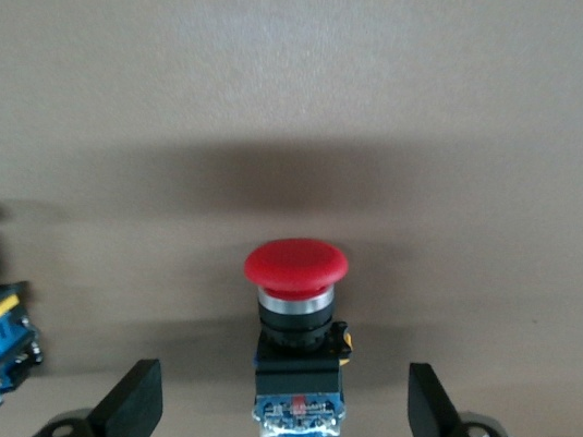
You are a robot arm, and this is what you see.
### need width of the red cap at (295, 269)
Around 0.038 m

